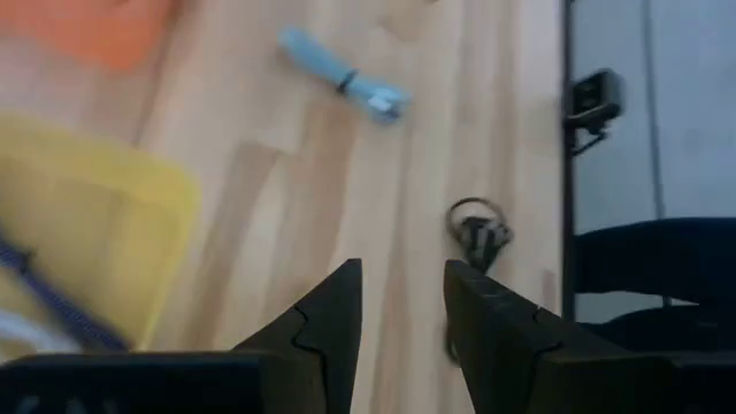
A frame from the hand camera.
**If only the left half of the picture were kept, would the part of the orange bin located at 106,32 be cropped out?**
no

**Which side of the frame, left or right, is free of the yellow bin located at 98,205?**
right

